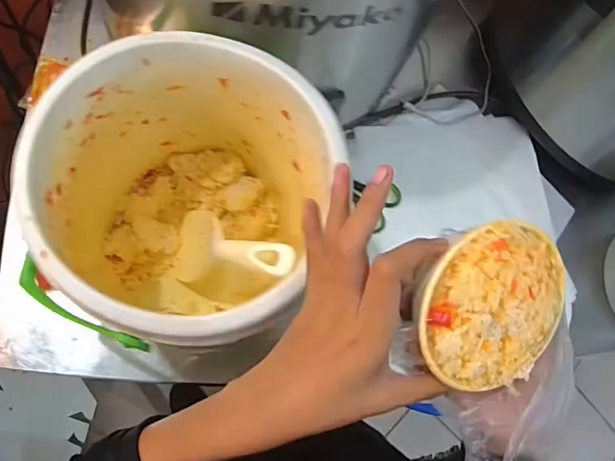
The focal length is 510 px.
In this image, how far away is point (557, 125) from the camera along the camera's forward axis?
0.583 m

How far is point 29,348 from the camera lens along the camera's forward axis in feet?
1.527

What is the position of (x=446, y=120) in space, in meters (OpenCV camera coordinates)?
(0.181, -0.139, 0.624)

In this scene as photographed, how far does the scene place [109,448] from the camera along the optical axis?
295 mm

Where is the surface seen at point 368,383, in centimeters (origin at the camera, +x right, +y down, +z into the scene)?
(3.2, 7.8, 24.8)

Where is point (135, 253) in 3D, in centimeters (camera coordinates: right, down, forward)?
(-16.7, 2.4, 47.2)

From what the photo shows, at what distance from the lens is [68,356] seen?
0.474m

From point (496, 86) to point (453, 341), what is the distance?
0.513 m

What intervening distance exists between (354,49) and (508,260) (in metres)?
0.305

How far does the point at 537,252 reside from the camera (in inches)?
9.81

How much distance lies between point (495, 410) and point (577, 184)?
514mm

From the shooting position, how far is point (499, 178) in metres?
0.619

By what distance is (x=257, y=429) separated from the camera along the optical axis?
253 millimetres

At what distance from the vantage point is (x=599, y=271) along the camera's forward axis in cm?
61.3

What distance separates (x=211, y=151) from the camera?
0.482 metres
